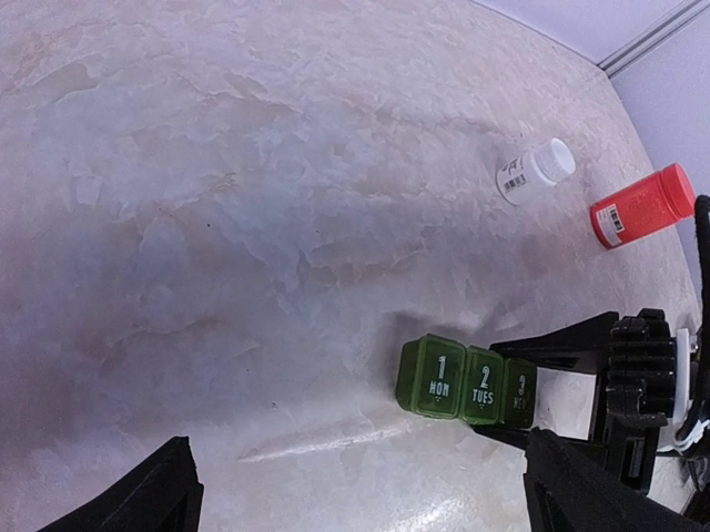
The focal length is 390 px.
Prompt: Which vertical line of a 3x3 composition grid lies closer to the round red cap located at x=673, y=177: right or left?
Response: right

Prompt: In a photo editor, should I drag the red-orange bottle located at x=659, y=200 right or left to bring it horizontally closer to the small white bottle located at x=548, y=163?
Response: left

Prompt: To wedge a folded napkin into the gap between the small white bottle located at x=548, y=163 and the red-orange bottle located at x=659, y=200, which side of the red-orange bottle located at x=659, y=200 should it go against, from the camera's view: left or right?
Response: left

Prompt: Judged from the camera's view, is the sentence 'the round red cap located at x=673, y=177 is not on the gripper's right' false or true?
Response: false

